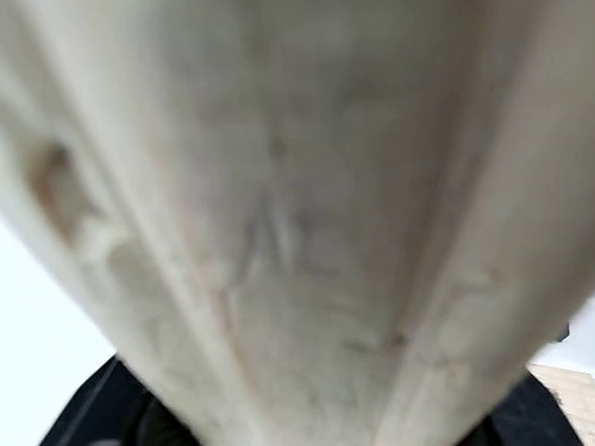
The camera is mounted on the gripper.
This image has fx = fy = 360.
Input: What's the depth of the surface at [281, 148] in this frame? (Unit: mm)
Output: The camera is 38 millimeters from the surface at [281, 148].
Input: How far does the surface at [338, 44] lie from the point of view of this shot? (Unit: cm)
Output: It's about 3.4 centimeters away.
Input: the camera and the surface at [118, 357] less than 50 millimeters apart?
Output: no
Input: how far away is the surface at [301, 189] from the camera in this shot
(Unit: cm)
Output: The surface at [301, 189] sits about 4.0 centimeters away.
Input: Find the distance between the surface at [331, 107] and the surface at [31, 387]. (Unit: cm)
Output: Roughly 28.0 centimeters in a straight line.
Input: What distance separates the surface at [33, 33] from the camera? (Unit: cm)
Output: Roughly 3.9 centimeters from the viewpoint.
